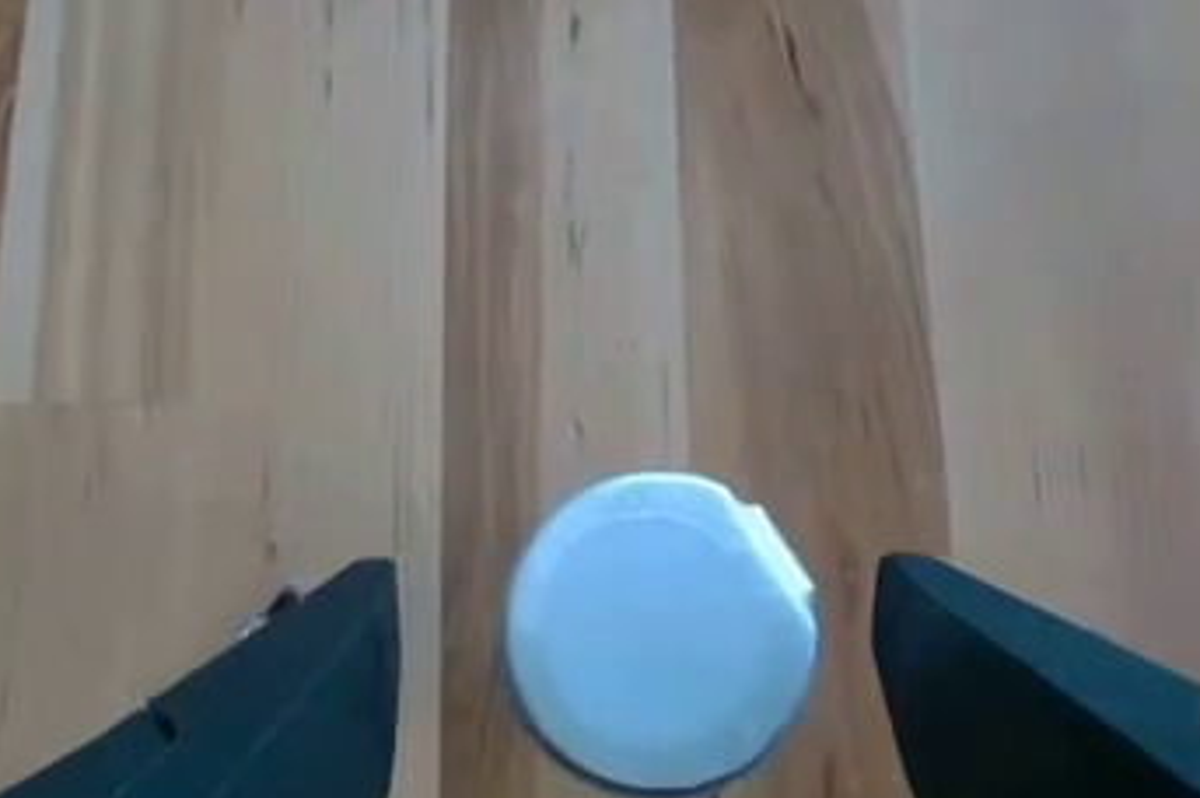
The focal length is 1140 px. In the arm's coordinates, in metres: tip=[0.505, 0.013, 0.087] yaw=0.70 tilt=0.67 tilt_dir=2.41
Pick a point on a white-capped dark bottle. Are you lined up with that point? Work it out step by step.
White-capped dark bottle: at (666, 635)
Going straight down, the gripper lands at: (660, 593)
Gap right in the picture ≈ 0.001 m
Gap up in the picture ≈ -0.005 m
Picture right, in the arm's axes = (cos(yaw), sin(yaw)) = (cos(0.70), sin(0.70)) = (0.765, 0.644)
Picture up, in the arm's axes = (-sin(yaw), cos(yaw)) = (-0.644, 0.765)
Move = gap right × picture right + gap up × picture up = 0.001 × (0.765, 0.644) + (-0.005) × (-0.644, 0.765) = (0.004, -0.003) m
Target = tip + move = (0.505, 0.013) + (0.004, -0.003) = (0.509, 0.010) m
Distance to move = √(0.004² + (-0.003)²) = 0.005 m
Lined up (within 0.02 m)? 0.005 < 0.02, so yes
